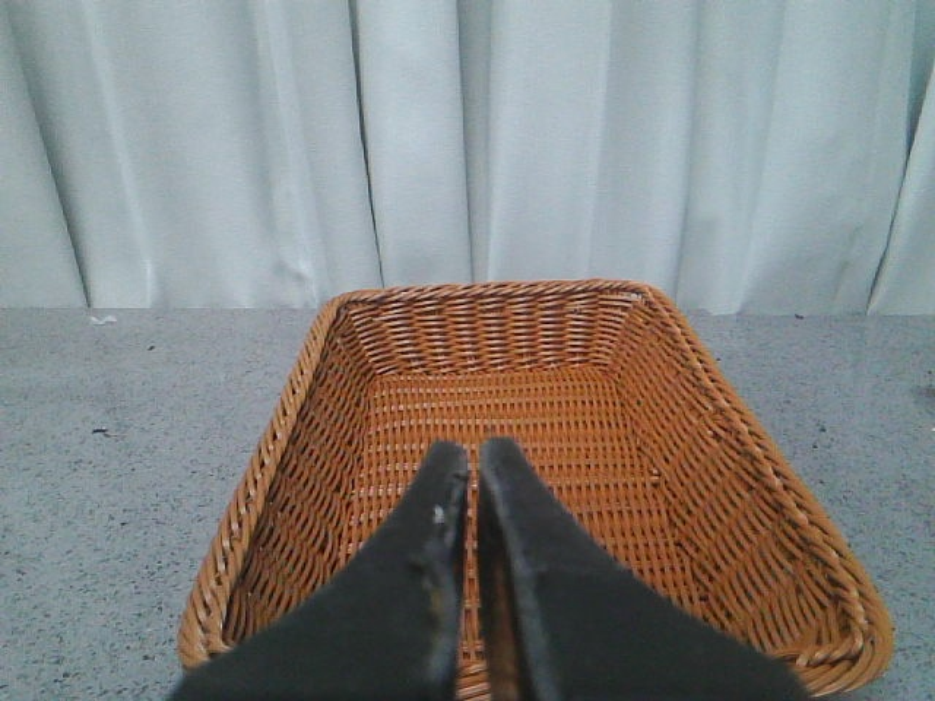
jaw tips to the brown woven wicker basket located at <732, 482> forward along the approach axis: 192 millimeters
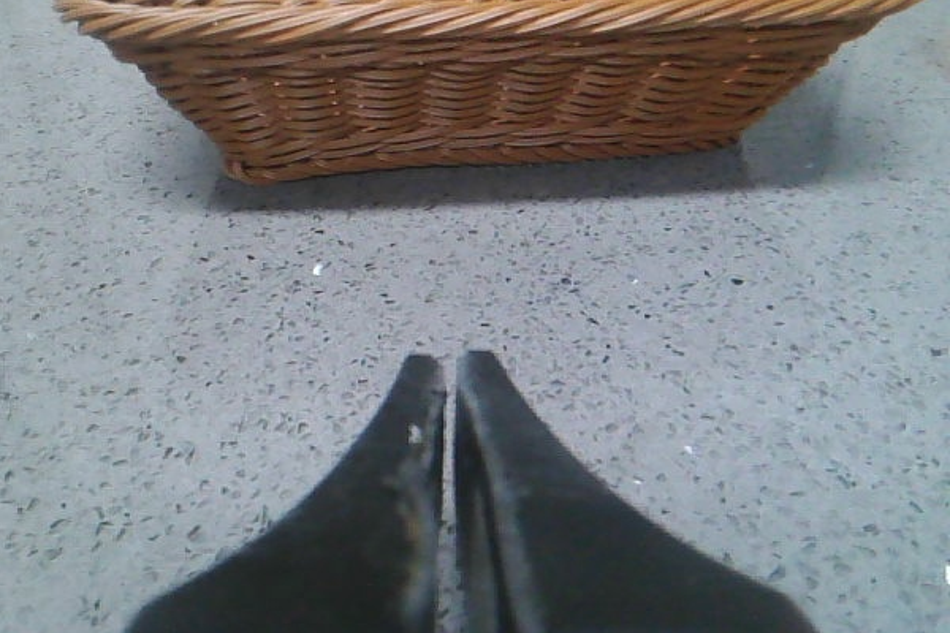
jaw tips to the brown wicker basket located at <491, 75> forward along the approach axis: 122 millimeters
